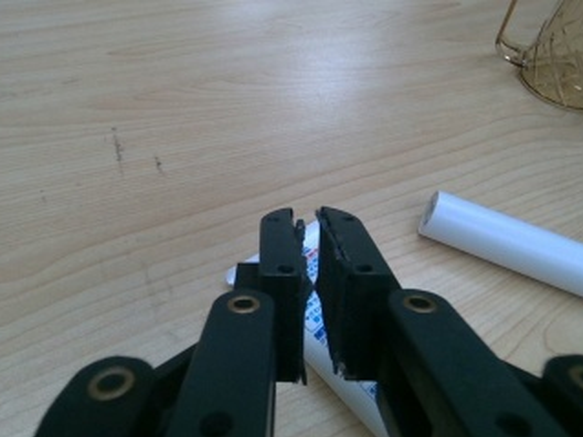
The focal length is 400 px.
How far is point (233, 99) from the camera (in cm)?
27.0
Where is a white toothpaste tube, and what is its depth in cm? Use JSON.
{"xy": [567, 264], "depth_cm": 19.0}
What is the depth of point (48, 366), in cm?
16.4
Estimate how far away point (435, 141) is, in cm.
26.3
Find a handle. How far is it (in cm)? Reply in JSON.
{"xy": [510, 50], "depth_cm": 32.7}
